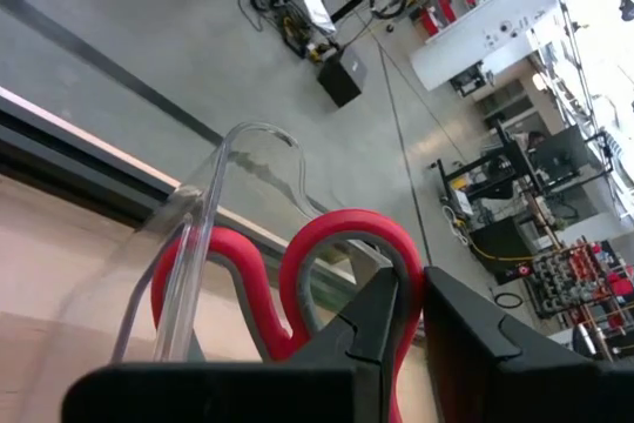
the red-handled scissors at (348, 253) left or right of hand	left
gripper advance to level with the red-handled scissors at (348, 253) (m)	0.172
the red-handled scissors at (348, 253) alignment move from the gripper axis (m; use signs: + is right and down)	-0.032, 0.073
